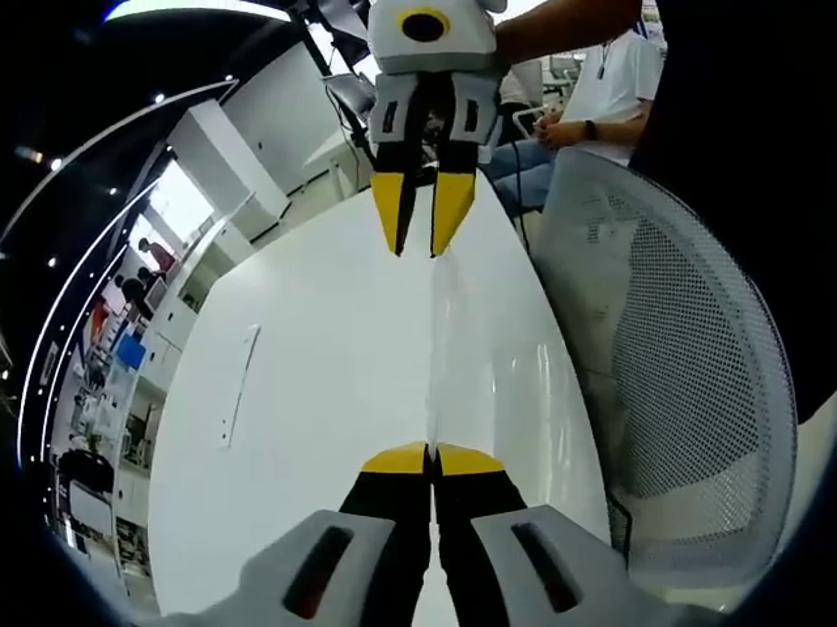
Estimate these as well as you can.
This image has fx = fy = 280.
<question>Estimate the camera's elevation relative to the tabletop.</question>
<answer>It's 28.5 centimetres up.</answer>
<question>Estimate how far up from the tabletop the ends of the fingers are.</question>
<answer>The tips are 16.7 centimetres up.</answer>
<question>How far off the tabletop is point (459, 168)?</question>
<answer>Its height is 21.9 centimetres.</answer>
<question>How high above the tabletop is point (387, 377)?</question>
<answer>It's 0.0 centimetres up.</answer>
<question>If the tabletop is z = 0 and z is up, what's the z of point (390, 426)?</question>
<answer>Its height is 0.0 centimetres.</answer>
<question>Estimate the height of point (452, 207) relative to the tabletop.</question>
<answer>It's 20.2 centimetres up.</answer>
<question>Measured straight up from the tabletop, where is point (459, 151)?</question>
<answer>It's 22.8 centimetres up.</answer>
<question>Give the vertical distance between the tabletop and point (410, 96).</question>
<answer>Its height is 26.9 centimetres.</answer>
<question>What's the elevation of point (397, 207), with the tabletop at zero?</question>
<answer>It's 21.1 centimetres up.</answer>
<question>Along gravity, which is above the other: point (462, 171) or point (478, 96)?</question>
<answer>Point (478, 96) is higher.</answer>
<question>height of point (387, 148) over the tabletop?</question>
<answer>Its height is 24.3 centimetres.</answer>
